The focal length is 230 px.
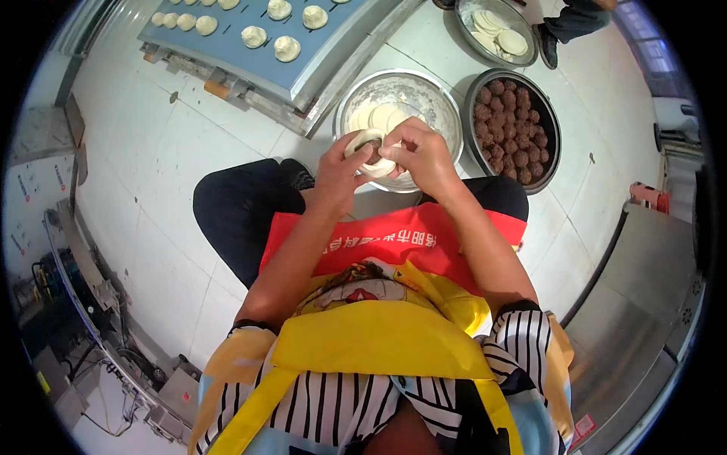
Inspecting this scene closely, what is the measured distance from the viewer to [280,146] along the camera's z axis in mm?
752

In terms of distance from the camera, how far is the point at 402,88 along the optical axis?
660mm

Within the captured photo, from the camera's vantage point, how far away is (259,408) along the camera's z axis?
136mm

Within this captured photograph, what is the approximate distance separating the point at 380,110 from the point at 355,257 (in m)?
0.466

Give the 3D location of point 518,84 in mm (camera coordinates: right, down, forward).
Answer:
(576, -503, 559)

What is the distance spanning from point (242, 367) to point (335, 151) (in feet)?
0.990

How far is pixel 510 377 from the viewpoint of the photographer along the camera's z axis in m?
0.160

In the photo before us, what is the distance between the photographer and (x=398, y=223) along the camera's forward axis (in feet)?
1.567

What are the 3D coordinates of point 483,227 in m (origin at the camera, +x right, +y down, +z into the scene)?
(0.168, 0.003, 0.276)

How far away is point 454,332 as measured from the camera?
23.9 cm

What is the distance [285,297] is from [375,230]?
0.230 m

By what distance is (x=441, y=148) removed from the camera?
0.871ft

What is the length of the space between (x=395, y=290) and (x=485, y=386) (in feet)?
0.773

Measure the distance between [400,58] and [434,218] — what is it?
61.6 cm

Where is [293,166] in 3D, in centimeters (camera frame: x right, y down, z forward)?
(-21.8, -20.1, 75.6)

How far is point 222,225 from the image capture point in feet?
1.181

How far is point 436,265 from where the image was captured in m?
0.417

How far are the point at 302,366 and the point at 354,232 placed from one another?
28.9 cm
